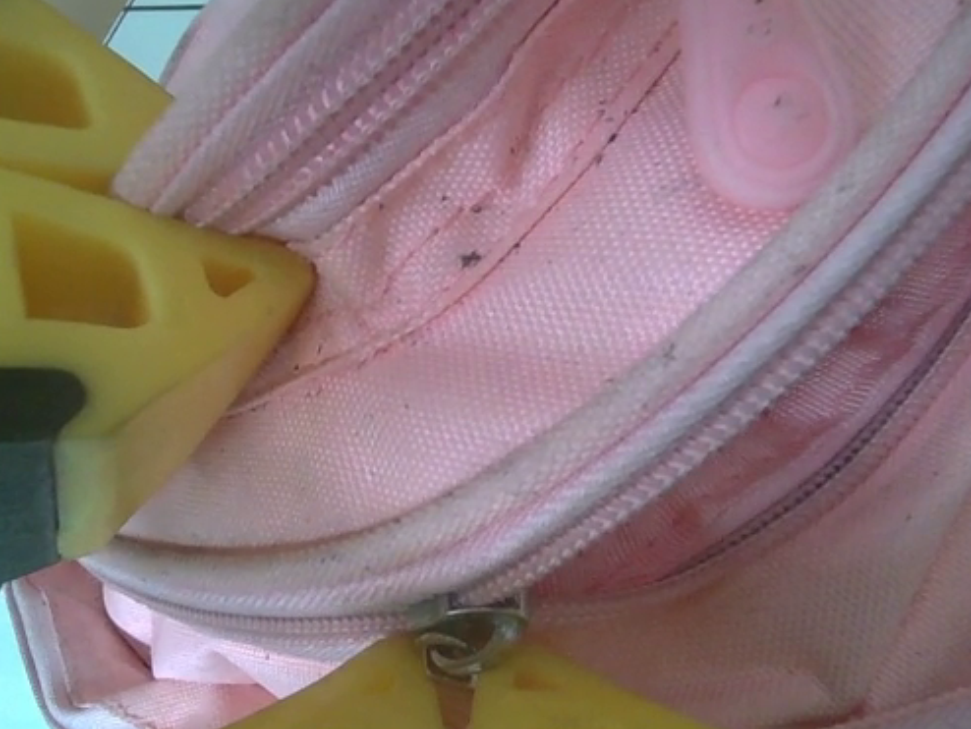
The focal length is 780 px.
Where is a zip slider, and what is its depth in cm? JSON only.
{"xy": [466, 639], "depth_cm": 8.4}
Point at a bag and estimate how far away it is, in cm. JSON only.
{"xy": [681, 217], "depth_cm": 6.7}
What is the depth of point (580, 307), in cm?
7.0
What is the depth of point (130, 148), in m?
0.075
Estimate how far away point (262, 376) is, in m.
0.084
